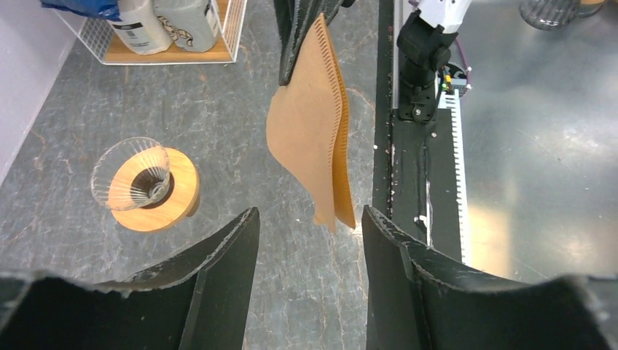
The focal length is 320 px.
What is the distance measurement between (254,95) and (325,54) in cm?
50.9

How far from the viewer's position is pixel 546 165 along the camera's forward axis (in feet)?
1.819

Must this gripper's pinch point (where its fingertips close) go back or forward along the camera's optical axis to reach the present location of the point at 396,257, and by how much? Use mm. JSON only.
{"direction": "back", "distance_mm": 60}

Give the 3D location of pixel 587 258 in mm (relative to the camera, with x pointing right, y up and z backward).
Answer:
(431, -131, -492)

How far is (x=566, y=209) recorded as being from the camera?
1.717 feet

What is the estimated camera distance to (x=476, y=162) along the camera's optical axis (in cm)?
56.4

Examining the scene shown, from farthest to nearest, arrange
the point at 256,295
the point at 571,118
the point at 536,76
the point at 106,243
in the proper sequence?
the point at 536,76, the point at 571,118, the point at 106,243, the point at 256,295

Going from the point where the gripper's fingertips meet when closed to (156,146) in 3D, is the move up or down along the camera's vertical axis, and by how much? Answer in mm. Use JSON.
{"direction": "up", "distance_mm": 55}

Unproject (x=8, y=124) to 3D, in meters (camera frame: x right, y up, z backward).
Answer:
(-0.596, 0.100, -0.609)

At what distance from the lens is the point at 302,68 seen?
0.610ft

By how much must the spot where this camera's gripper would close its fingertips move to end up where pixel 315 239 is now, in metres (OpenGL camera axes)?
(0.005, -0.088, -0.380)

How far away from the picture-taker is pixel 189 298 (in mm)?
64

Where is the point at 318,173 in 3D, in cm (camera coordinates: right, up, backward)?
(0.3, 0.1, -18.3)

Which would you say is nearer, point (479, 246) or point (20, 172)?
point (479, 246)

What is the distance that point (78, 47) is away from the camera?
28.59 inches

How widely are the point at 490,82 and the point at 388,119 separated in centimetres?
21.8

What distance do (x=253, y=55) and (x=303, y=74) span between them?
557 mm

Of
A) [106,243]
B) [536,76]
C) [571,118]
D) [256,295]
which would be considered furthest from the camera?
[536,76]

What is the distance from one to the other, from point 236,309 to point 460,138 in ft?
1.885

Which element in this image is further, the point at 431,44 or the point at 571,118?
the point at 571,118

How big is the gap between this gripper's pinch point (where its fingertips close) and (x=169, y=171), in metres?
0.332

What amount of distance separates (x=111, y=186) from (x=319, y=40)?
0.359 metres

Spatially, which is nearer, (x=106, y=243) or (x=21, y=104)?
(x=106, y=243)

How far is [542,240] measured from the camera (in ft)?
1.659

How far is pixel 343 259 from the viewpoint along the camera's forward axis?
20.24 inches

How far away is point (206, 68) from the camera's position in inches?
26.81

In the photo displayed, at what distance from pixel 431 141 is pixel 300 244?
30.4 centimetres
